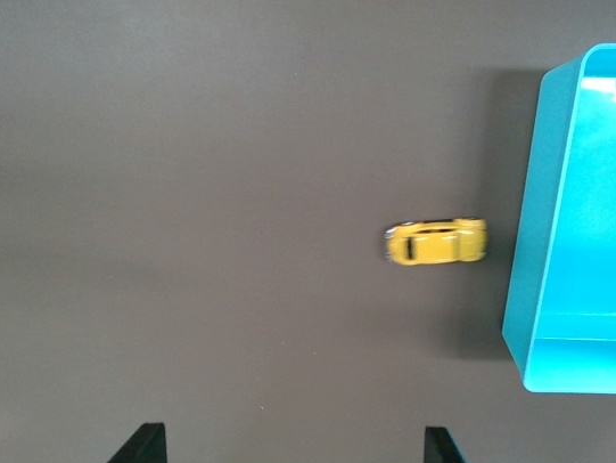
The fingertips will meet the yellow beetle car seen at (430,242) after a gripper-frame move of 125 mm to the right, 59 mm up and 320 mm forward.
